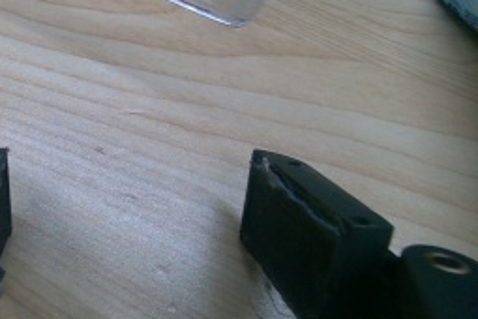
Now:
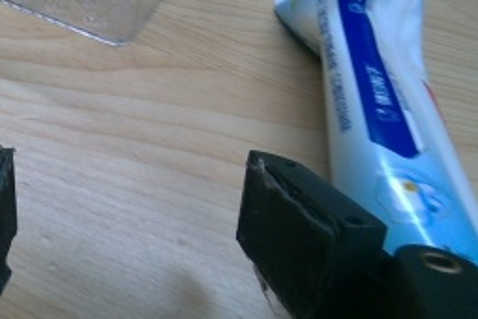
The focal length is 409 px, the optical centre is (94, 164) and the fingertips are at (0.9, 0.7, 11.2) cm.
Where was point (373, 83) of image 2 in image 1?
out of view
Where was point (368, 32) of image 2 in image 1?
out of view
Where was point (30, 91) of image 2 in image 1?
[132, 78]
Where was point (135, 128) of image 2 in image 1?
[264, 131]
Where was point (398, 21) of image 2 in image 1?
out of view
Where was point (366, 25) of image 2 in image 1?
out of view
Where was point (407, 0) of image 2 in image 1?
out of view
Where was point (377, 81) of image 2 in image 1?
out of view
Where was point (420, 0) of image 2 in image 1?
out of view
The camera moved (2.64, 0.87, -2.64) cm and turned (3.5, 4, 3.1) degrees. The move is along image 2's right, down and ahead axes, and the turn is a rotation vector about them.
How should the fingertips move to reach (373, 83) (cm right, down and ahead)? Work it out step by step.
In image 1: out of view, so can't triangulate
Estimated depth ≈ 11.7 cm
Right of the camera = (x - centre x) × depth / focal length = (373 - 94) × 11.7 / 409 = 8.0 cm
Down from the camera = (y - centre y) × depth / focal length = (83 - 164) × 11.7 / 409 = -2.3 cm
From the fingertips = (right, down, depth) - fingertips = (8.0, -2.3, 11.7) - (0.9, 0.7, 11.2) = (7.1, -3.0, 0.5) cm
If I closed now, would that point be between the fingertips? no
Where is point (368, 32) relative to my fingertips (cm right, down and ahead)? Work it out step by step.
In image 1: out of view, so can't triangulate
Estimated depth ≈ 13.1 cm
Right of the camera = (x - centre x) × depth / focal length = (368 - 94) × 13.1 / 409 = 8.8 cm
Down from the camera = (y - centre y) × depth / focal length = (32 - 164) × 13.1 / 409 = -4.2 cm
From the fingertips = (right, down, depth) - fingertips = (8.8, -4.2, 13.1) - (0.9, 0.7, 11.2) = (7.9, -4.9, 1.9) cm
If I closed now, would that point be between the fingertips? no
